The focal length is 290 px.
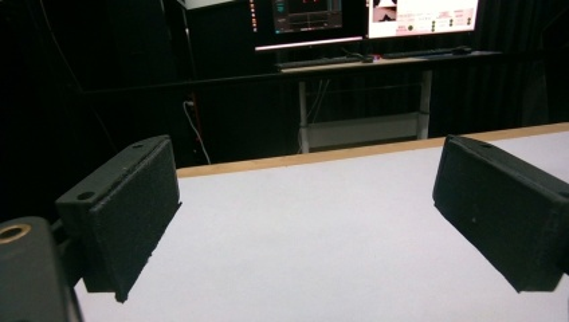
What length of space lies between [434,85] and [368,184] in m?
2.292

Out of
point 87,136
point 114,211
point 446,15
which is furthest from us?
point 446,15

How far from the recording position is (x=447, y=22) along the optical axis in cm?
161.8

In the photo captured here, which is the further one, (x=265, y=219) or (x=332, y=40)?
(x=332, y=40)

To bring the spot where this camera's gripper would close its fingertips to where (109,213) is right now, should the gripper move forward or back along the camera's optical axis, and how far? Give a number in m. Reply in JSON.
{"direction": "back", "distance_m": 0.045}

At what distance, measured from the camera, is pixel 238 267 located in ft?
0.794

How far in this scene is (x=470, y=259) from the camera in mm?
227

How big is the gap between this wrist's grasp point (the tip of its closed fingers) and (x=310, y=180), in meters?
0.283

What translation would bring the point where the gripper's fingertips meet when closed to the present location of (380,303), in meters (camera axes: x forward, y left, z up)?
(0.085, -0.055, -0.095)

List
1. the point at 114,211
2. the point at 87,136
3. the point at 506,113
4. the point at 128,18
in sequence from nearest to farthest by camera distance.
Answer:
the point at 114,211, the point at 87,136, the point at 128,18, the point at 506,113

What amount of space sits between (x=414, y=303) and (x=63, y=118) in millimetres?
1326

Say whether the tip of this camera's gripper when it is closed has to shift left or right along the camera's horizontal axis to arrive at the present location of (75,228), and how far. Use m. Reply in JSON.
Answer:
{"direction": "left", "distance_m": 0.056}

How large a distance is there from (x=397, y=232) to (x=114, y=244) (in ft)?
0.821

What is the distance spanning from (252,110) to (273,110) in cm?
14.2

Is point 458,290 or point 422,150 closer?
point 458,290

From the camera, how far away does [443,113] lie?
2359 millimetres

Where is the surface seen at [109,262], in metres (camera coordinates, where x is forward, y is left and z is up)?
(0.067, 0.040, -0.023)

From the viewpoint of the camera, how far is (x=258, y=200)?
1.148 ft

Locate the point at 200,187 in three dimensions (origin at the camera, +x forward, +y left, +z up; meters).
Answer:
(0.401, 0.116, -0.036)

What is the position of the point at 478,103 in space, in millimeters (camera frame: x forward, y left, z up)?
(2345, -1571, 465)

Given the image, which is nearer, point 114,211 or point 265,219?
point 114,211

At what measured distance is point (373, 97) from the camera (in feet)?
7.189

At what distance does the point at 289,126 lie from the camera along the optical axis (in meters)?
2.181

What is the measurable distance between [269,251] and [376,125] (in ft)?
6.041

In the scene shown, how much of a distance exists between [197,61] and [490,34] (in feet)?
7.189

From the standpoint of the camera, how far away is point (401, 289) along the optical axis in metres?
0.206

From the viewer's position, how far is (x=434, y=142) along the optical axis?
21.66 inches
